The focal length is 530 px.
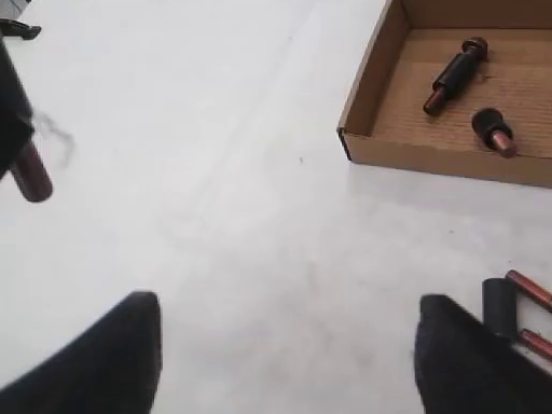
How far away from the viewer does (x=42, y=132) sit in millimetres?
548

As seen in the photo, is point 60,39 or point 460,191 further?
point 60,39

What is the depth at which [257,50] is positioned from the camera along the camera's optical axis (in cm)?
51.2

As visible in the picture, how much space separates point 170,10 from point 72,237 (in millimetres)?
294

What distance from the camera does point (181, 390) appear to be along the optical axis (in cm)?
34.9

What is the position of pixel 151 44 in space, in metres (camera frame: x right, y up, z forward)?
(-0.135, 0.176, 0.574)

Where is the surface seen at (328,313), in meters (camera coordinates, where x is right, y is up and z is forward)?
(0.034, -0.069, 0.344)

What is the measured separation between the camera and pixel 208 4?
581 millimetres

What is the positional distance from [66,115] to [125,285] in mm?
232

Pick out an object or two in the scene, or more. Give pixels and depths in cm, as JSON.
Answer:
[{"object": "white cloth", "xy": [217, 166], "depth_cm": 44.5}, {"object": "loose black sleeve", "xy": [497, 306], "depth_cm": 29.6}]

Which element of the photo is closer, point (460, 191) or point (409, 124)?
point (460, 191)

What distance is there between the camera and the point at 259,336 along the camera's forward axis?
0.35 metres

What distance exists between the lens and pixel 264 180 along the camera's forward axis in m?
0.42

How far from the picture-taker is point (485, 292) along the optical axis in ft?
1.00

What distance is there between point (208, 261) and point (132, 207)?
3.88 inches

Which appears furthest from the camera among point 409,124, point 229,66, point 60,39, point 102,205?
point 60,39

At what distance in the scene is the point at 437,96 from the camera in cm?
39.2

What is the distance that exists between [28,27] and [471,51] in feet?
1.76
